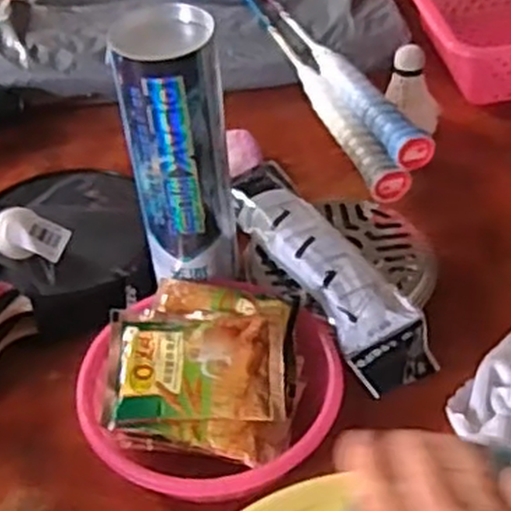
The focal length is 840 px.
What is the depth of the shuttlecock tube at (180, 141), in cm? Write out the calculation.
Opposite edges: (159, 3), (192, 278)
Physical size ≈ 19.0 cm
Size in the image = √((192 - 159)² + (278 - 3)²) = 277 px
Depth = focal length × physical size / size in the image = 840 × 19.0 / 277 = 57.6 cm
